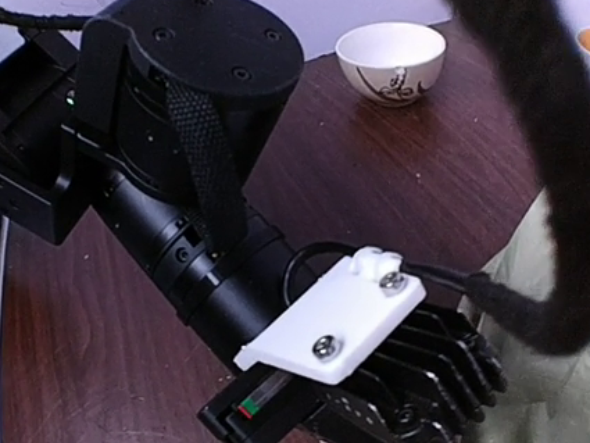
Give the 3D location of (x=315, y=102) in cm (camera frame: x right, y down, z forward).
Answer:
(2.4, -13.7, 52.9)

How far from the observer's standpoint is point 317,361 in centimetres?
11.3

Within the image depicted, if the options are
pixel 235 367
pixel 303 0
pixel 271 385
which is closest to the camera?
pixel 271 385

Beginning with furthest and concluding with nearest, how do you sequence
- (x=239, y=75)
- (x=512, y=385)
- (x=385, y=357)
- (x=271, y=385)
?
1. (x=512, y=385)
2. (x=271, y=385)
3. (x=239, y=75)
4. (x=385, y=357)

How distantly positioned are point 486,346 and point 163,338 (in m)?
0.280

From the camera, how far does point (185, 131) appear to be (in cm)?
12.9

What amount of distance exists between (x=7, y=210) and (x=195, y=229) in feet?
0.305

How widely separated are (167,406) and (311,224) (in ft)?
0.612

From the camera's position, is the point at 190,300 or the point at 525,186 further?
the point at 525,186

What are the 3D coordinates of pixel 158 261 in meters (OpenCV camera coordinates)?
(-0.055, 0.016, 0.185)

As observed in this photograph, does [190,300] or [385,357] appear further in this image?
[190,300]

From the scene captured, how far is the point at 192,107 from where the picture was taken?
12.5 centimetres

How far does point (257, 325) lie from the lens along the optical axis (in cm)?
17.3

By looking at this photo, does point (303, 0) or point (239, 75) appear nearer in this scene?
point (239, 75)

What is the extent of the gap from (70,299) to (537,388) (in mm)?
368

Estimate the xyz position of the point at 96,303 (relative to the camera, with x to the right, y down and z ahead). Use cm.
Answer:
(-17.0, 6.8, 37.4)

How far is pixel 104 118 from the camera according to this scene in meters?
0.152

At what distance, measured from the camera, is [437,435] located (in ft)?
0.313

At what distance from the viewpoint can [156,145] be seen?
14.7 centimetres

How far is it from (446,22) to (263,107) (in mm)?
621

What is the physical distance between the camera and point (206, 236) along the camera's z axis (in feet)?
0.553

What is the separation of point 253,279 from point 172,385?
6.84 inches

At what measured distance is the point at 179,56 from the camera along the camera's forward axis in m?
0.126
